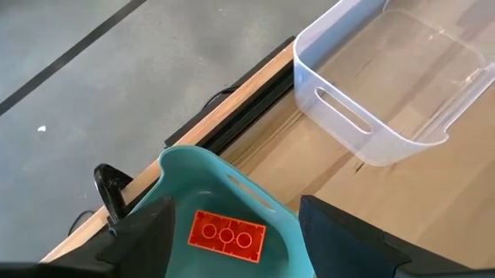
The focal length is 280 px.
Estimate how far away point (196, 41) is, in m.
1.422
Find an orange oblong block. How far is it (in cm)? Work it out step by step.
Location: (231, 236)
Edges: (192, 226), (262, 245)
Size in the image = √((262 − 192)² + (245 − 226)²) = 73 px
True size ≈ 6.5 cm
Distance from the camera = focal length × true size ÷ size in the image = 280 × 6.5 ÷ 73 = 24.9 cm
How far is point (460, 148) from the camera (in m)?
0.273
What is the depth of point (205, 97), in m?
1.302
